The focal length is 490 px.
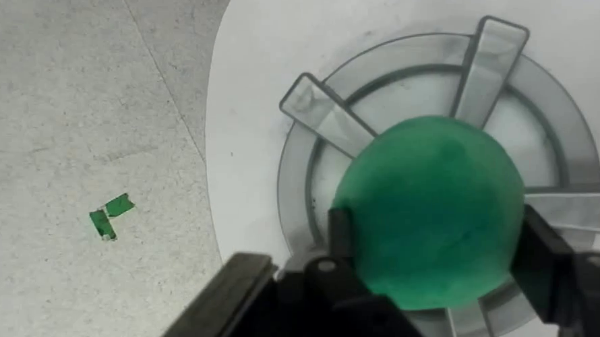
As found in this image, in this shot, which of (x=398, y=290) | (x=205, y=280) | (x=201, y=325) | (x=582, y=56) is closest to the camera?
(x=201, y=325)

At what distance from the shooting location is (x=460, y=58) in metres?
0.190

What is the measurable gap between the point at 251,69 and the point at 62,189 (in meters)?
0.651

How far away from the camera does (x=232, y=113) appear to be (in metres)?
0.230

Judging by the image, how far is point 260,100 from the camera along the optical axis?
0.225 m

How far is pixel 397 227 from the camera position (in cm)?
14.4

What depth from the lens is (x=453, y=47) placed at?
191 mm

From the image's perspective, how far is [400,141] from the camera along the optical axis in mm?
155

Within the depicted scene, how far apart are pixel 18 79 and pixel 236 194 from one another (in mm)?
677

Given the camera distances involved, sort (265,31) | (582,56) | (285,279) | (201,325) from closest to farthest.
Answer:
(201,325) < (285,279) < (582,56) < (265,31)

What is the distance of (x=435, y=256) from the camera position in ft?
0.461

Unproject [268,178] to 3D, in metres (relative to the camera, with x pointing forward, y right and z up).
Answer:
(0.227, -0.014, -0.005)

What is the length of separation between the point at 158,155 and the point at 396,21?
58.9cm

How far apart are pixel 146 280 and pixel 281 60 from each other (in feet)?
2.062

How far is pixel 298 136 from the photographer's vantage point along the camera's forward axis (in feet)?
0.693

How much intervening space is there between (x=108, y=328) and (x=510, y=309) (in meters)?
0.737

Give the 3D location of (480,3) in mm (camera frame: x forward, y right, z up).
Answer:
(198, 74, 67)

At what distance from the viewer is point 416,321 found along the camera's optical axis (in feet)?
0.639

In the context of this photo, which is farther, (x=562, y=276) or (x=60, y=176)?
(x=60, y=176)

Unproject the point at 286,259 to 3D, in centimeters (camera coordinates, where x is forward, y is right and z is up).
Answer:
(22.9, -0.6, -4.2)

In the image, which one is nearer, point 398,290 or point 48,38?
point 398,290

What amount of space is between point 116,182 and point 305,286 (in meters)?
0.697

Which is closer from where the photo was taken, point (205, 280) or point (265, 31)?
point (265, 31)
